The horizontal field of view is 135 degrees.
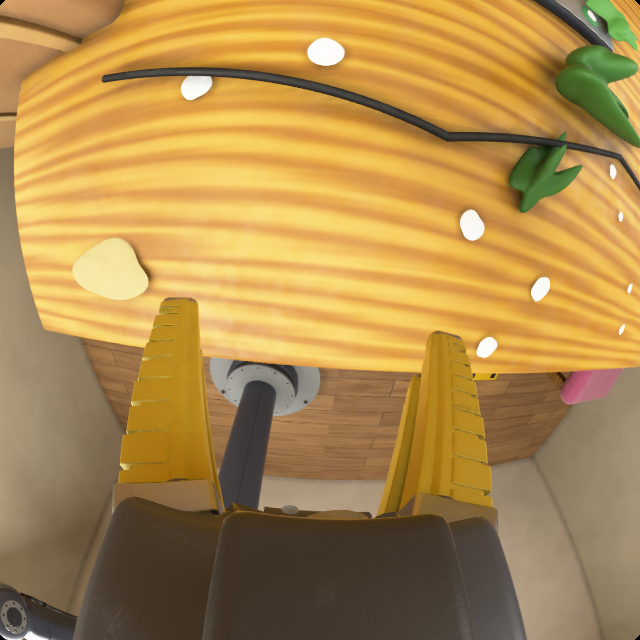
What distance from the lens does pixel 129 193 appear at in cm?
22.1

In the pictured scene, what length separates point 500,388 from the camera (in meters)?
1.369

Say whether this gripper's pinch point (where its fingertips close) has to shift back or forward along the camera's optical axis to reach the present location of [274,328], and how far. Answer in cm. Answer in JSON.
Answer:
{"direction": "forward", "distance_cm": 15.5}

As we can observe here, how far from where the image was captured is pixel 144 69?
13.8 cm

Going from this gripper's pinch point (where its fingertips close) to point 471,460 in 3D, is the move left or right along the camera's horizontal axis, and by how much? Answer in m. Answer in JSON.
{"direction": "right", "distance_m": 0.050}

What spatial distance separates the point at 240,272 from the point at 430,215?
0.201m

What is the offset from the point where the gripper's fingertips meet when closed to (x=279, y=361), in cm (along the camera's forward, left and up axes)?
(17.8, 4.5, -3.5)

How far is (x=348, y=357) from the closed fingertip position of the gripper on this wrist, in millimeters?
181

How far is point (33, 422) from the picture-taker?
0.754 m

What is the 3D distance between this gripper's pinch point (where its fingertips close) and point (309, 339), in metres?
0.162

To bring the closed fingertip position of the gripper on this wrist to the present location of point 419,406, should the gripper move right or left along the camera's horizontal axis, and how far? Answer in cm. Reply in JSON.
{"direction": "right", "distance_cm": 4.4}

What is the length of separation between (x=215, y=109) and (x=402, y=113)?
0.170 metres

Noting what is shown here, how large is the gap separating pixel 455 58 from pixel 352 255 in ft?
0.806

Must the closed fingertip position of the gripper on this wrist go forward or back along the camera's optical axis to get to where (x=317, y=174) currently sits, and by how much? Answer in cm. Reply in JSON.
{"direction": "forward", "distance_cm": 7.7}

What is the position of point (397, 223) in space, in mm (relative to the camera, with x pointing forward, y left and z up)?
(244, -75, 94)

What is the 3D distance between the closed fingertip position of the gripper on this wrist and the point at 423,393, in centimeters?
6.6

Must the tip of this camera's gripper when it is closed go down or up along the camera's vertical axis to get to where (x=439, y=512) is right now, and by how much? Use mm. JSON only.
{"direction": "down", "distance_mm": 30}

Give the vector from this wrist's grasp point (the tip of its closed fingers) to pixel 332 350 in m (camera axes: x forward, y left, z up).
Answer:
(0.169, -0.019, -0.020)

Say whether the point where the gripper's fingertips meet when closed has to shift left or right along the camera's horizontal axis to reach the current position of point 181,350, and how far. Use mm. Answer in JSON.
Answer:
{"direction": "left", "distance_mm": 47}

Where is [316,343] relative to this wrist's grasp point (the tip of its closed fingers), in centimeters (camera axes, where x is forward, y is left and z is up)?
(16.5, 0.0, -1.2)
